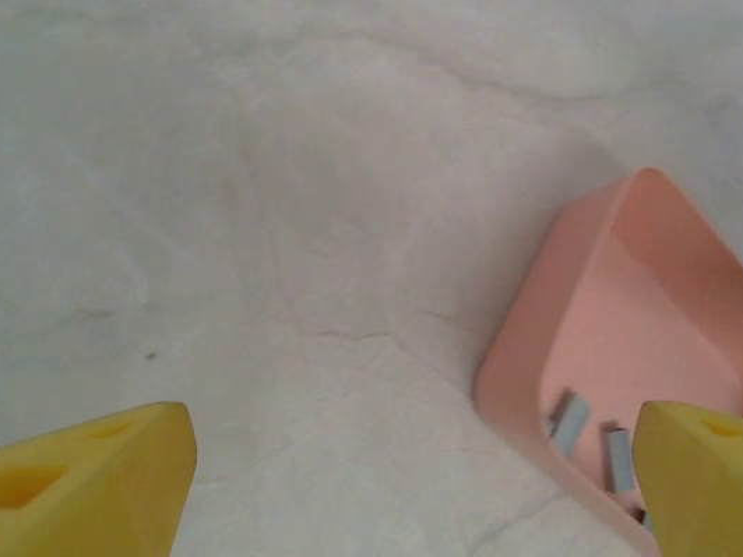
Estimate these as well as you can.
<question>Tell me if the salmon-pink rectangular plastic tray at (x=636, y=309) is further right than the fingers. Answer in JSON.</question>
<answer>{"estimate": true}</answer>
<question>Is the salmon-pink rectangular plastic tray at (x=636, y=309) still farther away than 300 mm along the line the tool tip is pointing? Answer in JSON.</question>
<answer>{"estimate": false}</answer>
